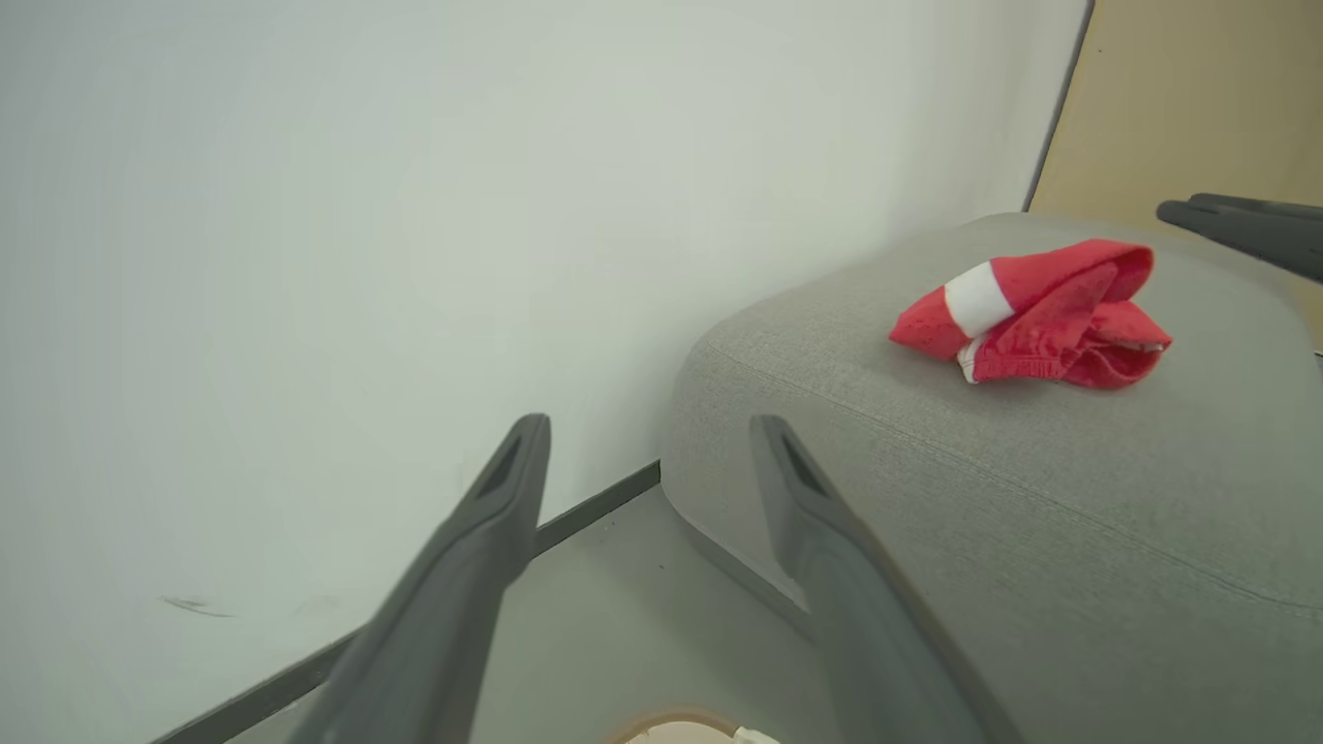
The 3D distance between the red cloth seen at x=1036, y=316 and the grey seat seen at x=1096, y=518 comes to 0.14 meters.
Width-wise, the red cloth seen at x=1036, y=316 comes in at 0.09 meters.
